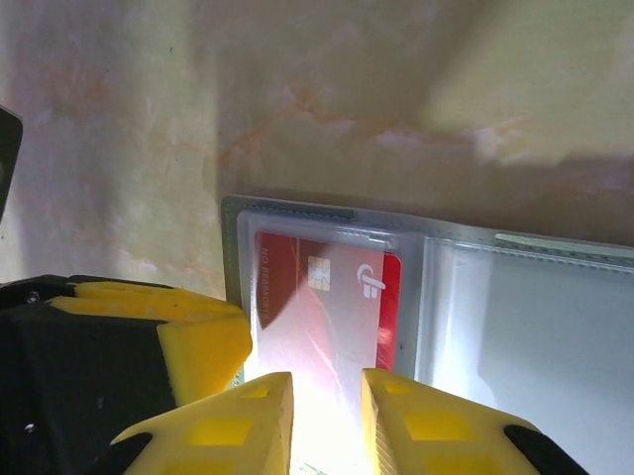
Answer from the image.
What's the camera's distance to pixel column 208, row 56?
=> I'd say 15.1 centimetres.
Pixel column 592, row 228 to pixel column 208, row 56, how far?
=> Around 14.2 centimetres.
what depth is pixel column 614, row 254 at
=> 8.6 centimetres from the camera.
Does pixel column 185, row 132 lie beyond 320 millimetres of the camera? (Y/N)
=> N
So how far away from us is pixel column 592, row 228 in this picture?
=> 9.3 centimetres from the camera.
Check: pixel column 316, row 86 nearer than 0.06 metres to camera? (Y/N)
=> N
